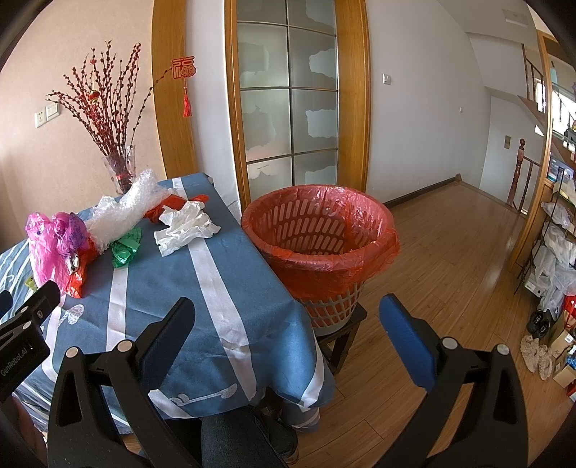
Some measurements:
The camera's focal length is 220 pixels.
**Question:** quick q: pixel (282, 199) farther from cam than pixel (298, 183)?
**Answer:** No.

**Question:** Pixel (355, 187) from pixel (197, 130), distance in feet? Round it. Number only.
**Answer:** 4

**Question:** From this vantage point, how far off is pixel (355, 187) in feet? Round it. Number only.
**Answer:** 6

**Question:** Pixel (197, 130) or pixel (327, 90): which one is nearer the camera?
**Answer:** pixel (197, 130)

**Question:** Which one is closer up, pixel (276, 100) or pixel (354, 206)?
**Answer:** pixel (354, 206)

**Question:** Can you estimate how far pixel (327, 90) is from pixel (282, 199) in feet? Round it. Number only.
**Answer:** 5

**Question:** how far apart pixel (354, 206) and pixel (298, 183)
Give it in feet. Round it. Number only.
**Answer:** 4

